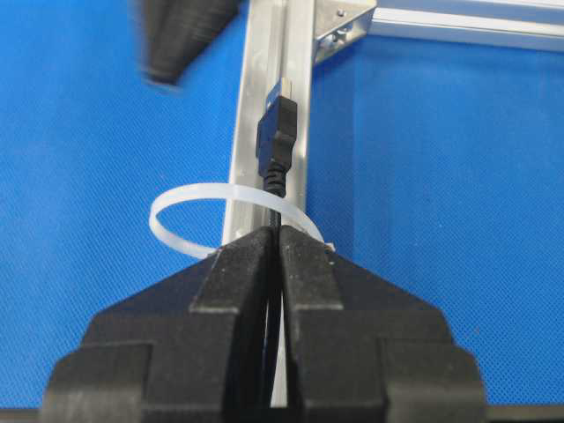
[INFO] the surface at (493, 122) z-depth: 273mm.
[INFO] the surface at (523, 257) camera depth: 239mm.
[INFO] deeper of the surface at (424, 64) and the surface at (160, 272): The surface at (424, 64).
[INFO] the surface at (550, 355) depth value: 219mm.
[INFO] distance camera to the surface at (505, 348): 220mm.
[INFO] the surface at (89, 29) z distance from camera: 292mm.
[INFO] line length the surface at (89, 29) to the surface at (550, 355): 260mm.
